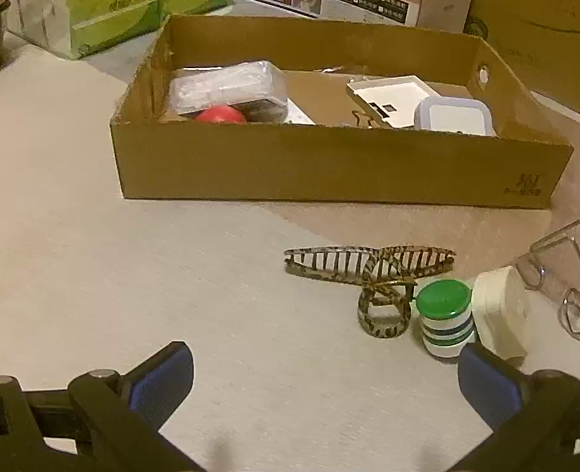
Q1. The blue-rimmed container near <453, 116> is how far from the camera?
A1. 340 millimetres.

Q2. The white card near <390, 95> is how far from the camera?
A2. 450 millimetres.

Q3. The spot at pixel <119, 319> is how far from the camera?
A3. 252 millimetres.

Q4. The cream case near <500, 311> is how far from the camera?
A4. 224 millimetres.

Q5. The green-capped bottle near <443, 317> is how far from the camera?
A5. 228 millimetres.

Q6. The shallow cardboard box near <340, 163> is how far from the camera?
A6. 306 millimetres.

